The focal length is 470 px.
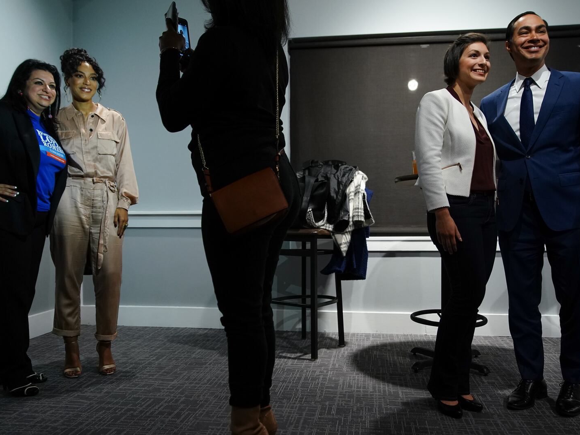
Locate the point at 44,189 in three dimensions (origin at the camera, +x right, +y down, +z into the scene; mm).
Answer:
(-1193, -137, 2290)

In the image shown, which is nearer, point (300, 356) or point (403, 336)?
point (300, 356)

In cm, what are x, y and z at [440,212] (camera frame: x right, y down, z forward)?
(57, -2, 177)

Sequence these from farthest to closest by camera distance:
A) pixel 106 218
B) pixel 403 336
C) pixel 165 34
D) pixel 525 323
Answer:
pixel 403 336 → pixel 106 218 → pixel 525 323 → pixel 165 34

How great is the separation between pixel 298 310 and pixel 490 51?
2351mm

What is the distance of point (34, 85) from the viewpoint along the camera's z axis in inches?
90.7

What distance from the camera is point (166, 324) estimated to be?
361cm

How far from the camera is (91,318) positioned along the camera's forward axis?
3.72m

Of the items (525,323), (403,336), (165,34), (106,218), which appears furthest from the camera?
(403,336)

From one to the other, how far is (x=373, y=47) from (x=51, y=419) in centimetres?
310

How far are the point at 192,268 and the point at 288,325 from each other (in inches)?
33.8

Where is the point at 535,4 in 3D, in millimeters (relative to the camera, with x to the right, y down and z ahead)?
(1757, -1523, 3358)

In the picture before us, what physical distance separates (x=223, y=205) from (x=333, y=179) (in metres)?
1.86

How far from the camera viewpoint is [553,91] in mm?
1962

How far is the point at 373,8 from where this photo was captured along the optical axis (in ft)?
11.5

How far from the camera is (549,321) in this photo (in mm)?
3274

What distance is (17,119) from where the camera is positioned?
2228 millimetres

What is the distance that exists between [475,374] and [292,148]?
202cm

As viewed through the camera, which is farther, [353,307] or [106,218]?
[353,307]

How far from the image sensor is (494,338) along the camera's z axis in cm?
324

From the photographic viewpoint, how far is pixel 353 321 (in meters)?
3.41

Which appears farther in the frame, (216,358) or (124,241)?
(124,241)

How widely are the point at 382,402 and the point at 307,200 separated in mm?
1258
